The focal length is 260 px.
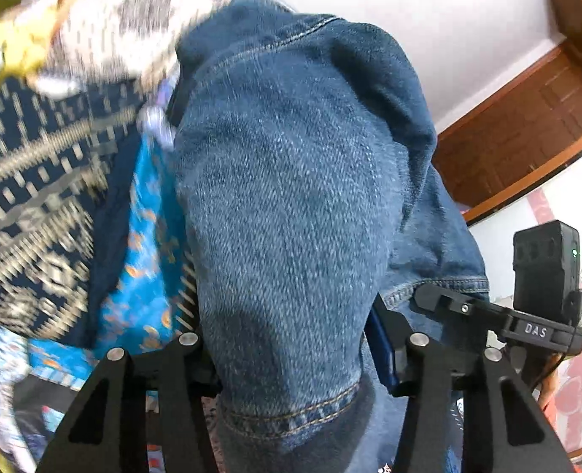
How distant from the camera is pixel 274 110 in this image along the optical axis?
82mm

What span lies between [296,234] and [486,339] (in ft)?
0.507

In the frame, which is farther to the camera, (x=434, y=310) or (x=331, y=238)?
(x=434, y=310)

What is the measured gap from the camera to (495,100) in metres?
1.351

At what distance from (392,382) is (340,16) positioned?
1514 mm

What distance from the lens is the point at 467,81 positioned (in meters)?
1.369

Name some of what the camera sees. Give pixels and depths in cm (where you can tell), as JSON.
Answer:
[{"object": "dark navy patterned cloth", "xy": [39, 205]}, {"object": "bright blue cloth", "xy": [148, 247], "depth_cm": 17.2}]

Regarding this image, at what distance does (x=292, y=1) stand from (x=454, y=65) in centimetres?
120.6

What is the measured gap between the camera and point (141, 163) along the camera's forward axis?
8.10 inches

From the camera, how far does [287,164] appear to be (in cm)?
7.6

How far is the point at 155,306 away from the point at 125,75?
307 millimetres

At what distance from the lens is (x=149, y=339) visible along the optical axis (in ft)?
0.501

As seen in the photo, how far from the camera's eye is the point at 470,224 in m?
1.105

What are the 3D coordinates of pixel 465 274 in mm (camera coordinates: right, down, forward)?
(128, 29, 159)

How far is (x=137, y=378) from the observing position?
63 millimetres

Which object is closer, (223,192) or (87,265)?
(223,192)

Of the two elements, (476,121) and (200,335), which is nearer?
(200,335)

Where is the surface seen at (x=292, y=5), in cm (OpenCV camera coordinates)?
(-1.6, -113.2, 89.7)
